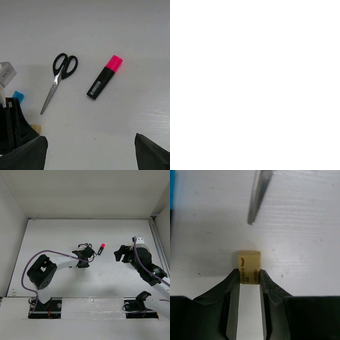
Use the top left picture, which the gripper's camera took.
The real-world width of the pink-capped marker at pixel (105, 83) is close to 25 millimetres.
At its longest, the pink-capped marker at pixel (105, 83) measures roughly 107 millimetres.
